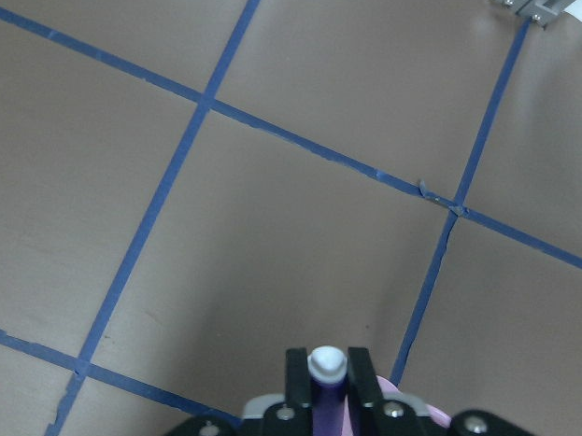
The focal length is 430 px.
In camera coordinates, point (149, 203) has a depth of 36 cm.
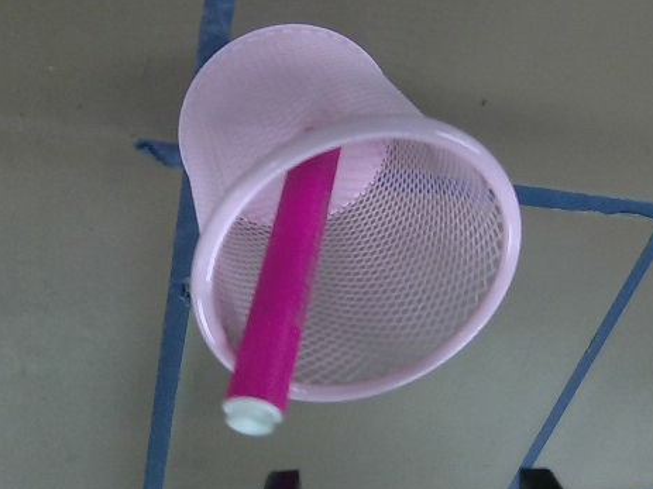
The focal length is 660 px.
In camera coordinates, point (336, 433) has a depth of 36 cm.
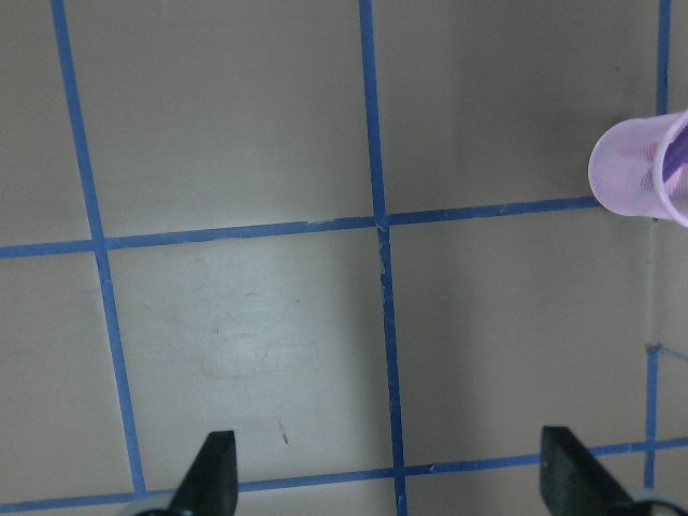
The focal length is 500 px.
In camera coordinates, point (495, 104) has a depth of 41 cm.
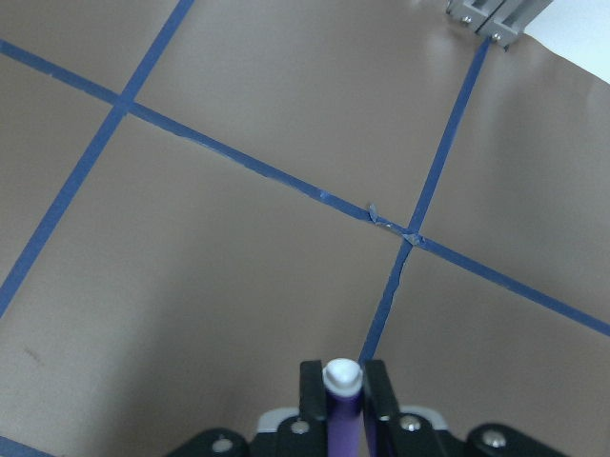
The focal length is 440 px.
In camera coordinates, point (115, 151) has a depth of 32 cm.
